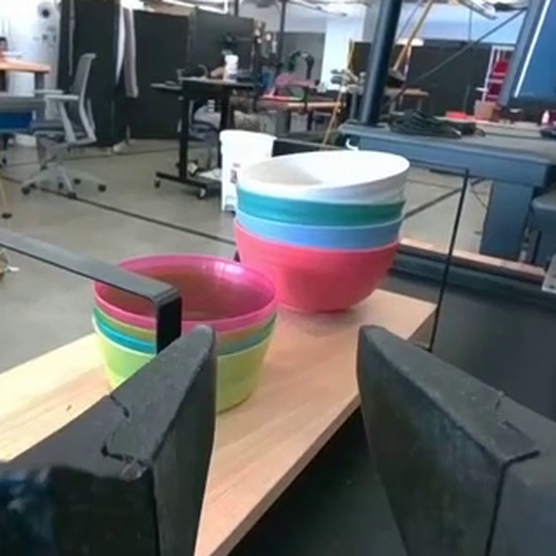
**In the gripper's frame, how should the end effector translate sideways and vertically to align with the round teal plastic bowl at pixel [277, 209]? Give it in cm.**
1.9cm right; 6.4cm down

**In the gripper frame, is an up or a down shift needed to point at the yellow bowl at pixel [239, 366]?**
down

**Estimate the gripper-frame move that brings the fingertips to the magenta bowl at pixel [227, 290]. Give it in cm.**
1.9cm left; 10.6cm down; 26.6cm forward

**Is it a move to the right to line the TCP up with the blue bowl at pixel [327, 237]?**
yes

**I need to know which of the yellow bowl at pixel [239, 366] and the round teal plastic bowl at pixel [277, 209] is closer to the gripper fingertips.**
the yellow bowl

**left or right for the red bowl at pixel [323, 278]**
right

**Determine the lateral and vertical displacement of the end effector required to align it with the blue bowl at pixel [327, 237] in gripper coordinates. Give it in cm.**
5.8cm right; 8.4cm down

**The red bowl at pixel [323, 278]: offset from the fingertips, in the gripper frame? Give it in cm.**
5.9cm right; 12.2cm down; 32.6cm forward

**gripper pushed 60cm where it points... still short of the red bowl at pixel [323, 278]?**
no

